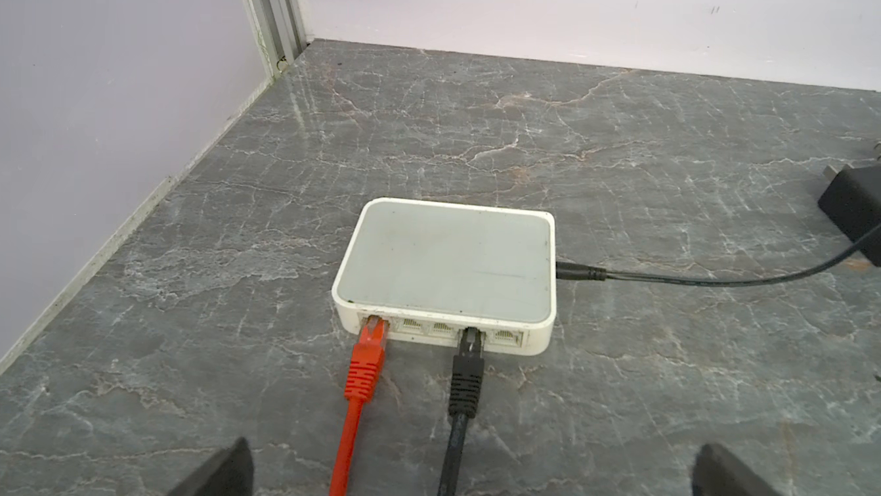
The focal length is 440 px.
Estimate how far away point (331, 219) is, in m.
0.269
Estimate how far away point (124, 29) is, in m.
0.298
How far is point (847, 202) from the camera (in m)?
0.252
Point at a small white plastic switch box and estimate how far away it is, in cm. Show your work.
Location: (446, 269)
Opposite edges: (341, 265), (554, 285)
Apparent size = sqrt((554 - 341)**2 + (285 - 265)**2) = 214 px
True size ~ 10.3 cm
Distance = focal length * true size / apparent size = 440 * 10.3 / 214 = 21.2 cm
